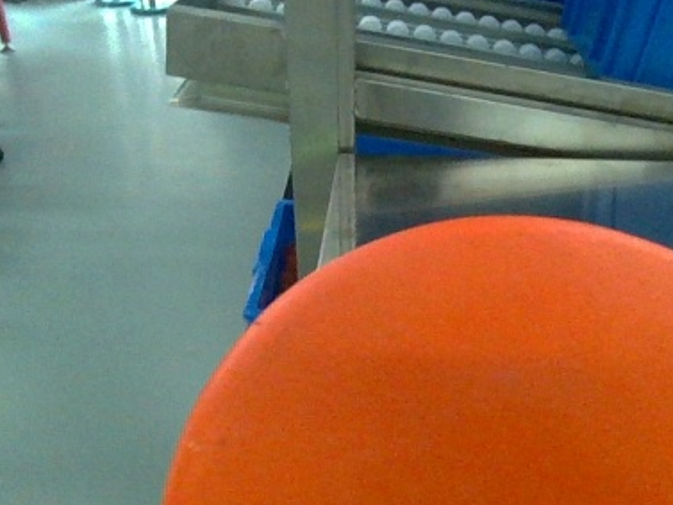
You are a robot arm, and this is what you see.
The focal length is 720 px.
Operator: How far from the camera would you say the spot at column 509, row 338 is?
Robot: 2.7 inches
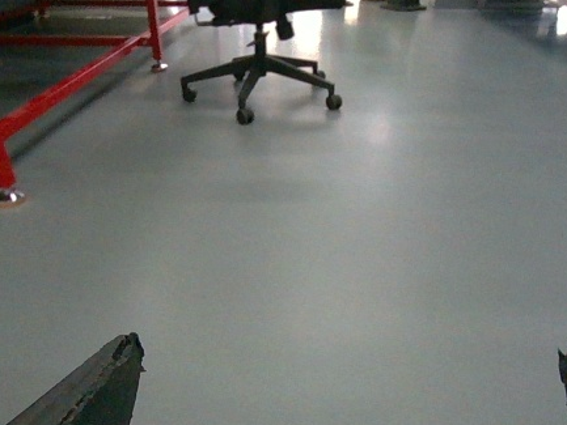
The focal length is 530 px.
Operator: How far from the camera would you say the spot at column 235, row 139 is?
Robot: 71.4 inches
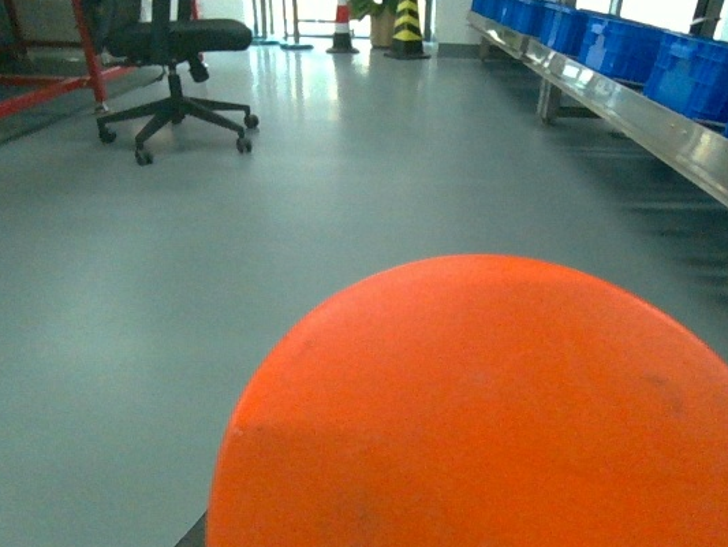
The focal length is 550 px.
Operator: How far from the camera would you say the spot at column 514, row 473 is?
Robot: 2.8 inches
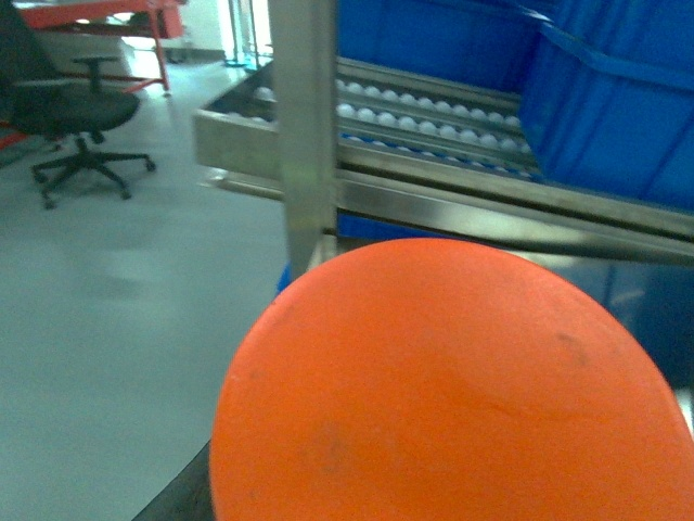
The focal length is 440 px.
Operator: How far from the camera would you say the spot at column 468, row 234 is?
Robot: 22.7 inches
